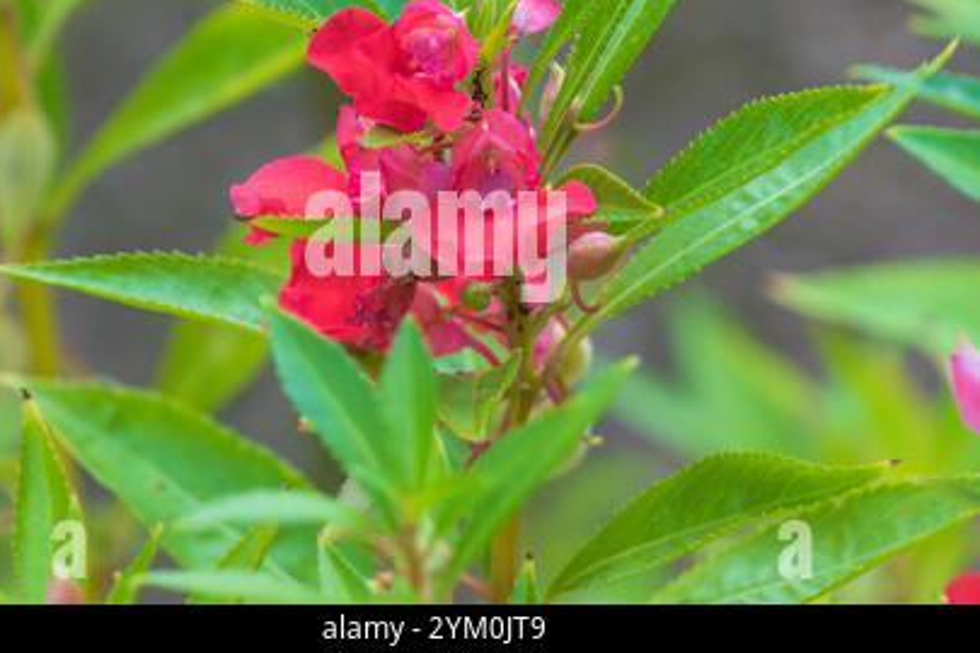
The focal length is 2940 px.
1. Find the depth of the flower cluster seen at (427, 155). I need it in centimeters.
56.2 centimeters
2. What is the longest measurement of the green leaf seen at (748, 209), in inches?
3.6 inches
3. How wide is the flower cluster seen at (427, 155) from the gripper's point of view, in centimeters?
6.6 centimeters
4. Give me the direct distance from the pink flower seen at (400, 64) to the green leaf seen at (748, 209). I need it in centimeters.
8.6 centimeters
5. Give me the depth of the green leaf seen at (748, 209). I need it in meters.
0.587 meters
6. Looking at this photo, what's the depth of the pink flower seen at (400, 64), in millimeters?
543 millimeters
